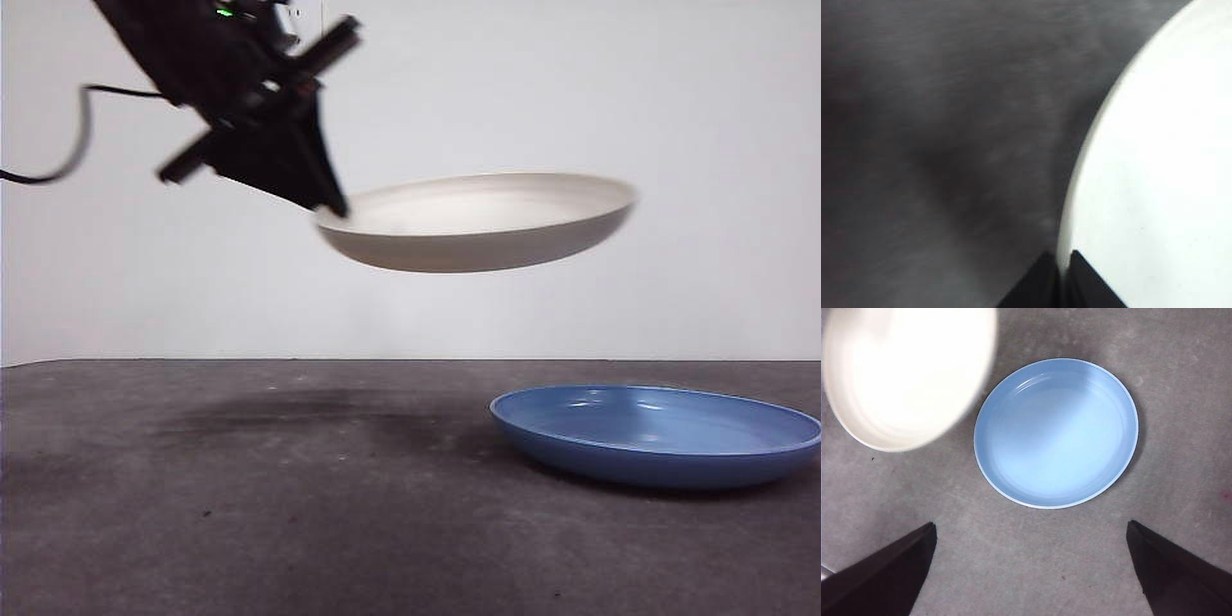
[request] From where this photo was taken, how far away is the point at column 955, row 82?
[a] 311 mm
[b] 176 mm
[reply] [a]
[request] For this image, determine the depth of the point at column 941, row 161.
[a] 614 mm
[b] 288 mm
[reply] [b]
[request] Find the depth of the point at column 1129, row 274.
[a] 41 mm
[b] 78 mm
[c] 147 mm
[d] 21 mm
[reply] [c]
